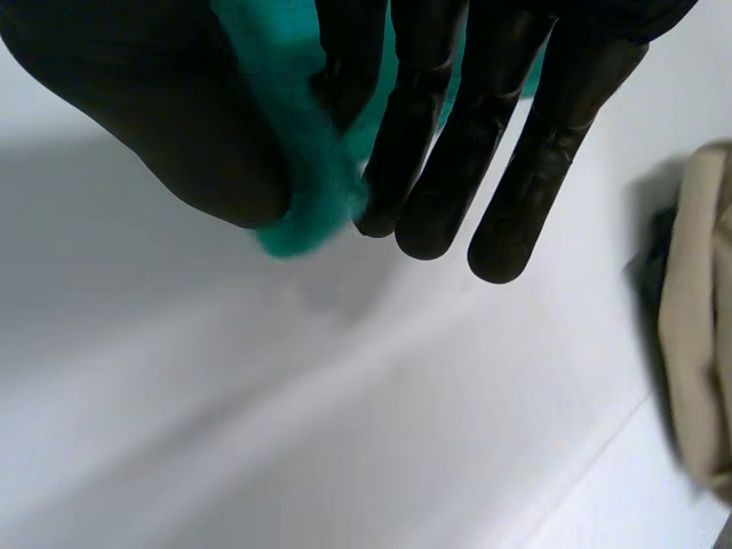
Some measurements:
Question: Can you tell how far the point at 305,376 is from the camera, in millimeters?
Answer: It's about 186 mm away.

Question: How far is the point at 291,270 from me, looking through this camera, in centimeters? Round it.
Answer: About 19 cm from the camera.

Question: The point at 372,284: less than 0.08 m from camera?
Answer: No

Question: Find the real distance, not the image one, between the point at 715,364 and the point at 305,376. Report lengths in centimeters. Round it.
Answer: About 26 cm, straight-line.

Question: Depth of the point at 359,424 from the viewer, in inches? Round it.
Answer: The depth is 8 in.

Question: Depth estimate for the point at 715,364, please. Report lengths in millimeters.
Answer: The depth is 274 mm.

